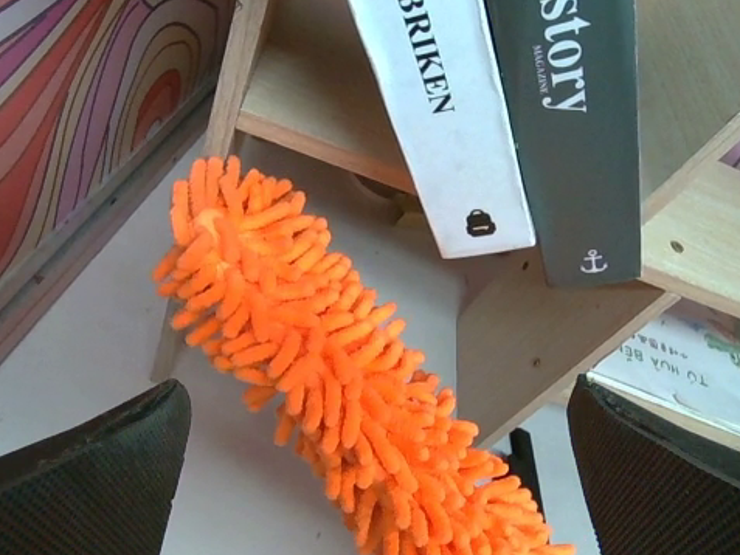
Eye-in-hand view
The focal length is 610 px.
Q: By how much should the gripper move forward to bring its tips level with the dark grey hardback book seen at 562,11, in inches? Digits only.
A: 3.7
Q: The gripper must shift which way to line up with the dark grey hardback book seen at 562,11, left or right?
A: right
